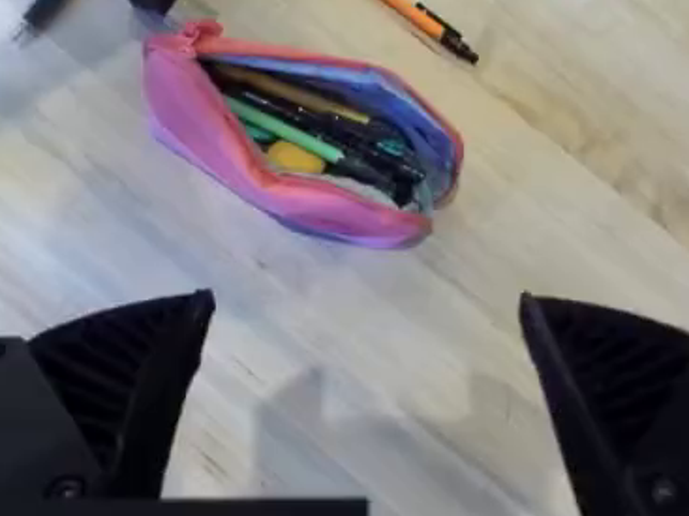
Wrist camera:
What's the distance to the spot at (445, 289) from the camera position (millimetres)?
496 millimetres
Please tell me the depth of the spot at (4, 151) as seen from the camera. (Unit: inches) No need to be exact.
20 inches
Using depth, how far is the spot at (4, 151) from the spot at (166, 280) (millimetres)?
152 millimetres
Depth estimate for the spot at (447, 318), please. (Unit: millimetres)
493 millimetres
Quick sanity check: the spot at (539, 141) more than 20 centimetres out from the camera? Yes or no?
yes
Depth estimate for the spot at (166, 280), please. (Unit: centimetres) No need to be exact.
49 centimetres
